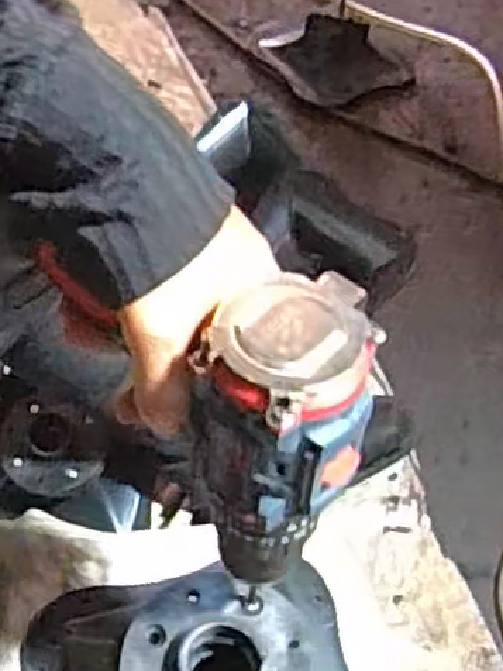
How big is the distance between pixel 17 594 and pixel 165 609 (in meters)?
0.135

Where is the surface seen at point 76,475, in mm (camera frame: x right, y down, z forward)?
(-152, 123, 789)

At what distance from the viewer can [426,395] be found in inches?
39.01

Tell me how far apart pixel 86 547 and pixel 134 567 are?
3.3 cm

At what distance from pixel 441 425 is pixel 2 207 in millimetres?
700

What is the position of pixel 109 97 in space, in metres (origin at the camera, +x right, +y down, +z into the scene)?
(-0.049, -0.080, 0.318)

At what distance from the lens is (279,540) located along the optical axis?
374 millimetres

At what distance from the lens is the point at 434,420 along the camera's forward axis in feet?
3.201

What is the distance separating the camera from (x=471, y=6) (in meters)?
1.484

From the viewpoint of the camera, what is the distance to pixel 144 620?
45.1cm

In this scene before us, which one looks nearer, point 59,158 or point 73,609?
point 59,158

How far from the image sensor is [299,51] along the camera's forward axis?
4.297 feet

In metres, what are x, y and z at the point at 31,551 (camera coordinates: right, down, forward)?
(-0.138, 0.136, 0.561)

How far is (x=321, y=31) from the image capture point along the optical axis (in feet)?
4.344

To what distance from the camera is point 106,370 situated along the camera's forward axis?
2.049ft

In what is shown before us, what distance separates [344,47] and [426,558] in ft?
2.476

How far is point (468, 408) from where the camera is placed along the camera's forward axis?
99.8cm

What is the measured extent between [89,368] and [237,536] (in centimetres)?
27.6
